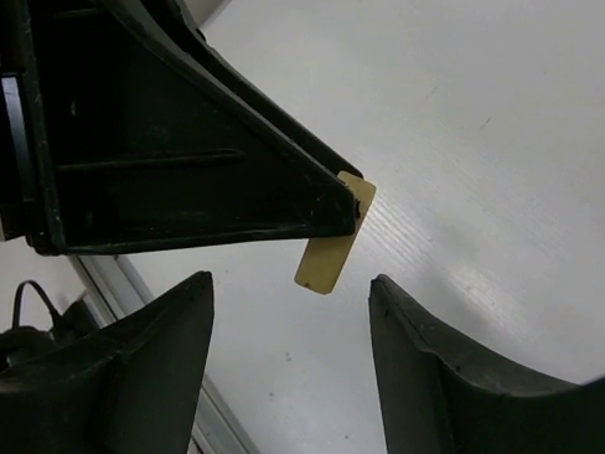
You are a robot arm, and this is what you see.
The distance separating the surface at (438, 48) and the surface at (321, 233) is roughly 42.8 centimetres.
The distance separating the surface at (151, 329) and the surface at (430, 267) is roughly 38.0 centimetres.
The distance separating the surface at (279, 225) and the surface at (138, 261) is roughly 50.0 centimetres.
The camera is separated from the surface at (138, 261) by 59.4 centimetres.
